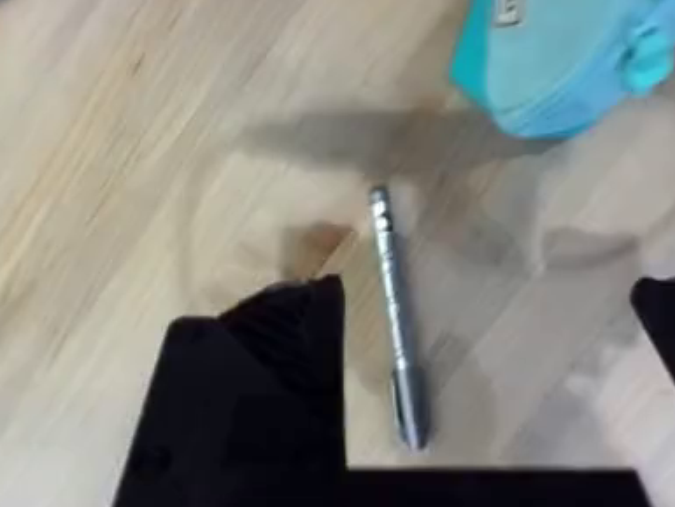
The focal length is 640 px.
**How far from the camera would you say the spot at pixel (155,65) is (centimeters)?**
34.6

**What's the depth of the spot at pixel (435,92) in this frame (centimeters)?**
33.6

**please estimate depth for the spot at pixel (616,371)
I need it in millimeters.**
340

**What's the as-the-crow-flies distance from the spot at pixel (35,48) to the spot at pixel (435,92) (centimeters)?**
21.9

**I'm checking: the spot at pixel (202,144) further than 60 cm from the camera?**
Nope

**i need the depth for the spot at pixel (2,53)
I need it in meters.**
0.353

